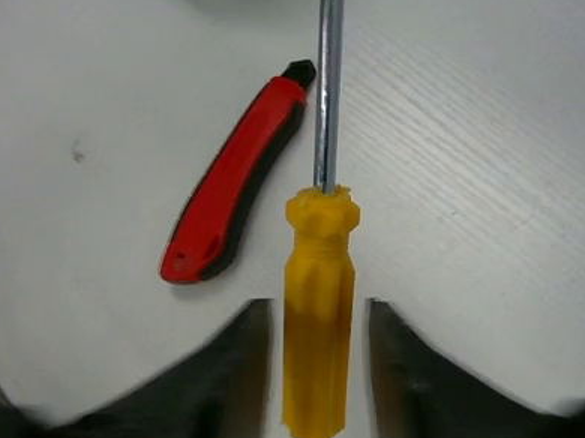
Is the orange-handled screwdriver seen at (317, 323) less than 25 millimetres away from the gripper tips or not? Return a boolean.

true

